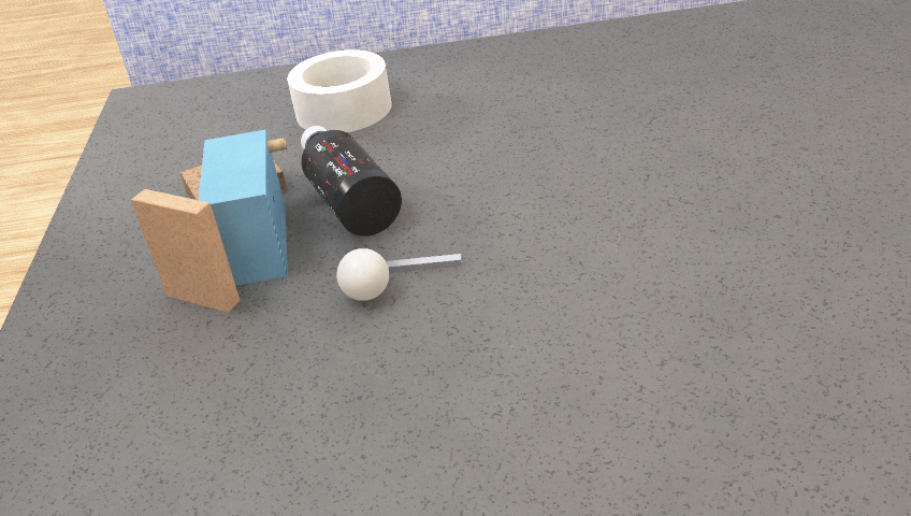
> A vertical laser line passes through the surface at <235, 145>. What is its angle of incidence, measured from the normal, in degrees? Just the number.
0
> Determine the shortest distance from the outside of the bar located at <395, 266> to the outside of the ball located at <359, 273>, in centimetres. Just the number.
1.0
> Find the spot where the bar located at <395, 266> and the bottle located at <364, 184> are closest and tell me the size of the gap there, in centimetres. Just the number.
4.4
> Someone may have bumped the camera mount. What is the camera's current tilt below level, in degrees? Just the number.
36
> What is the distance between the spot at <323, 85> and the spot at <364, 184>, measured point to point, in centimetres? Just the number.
29.6
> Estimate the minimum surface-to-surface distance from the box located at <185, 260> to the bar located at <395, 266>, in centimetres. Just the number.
10.1
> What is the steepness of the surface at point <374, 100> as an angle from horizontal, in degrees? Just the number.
90
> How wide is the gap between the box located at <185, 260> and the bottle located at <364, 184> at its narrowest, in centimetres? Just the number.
10.9
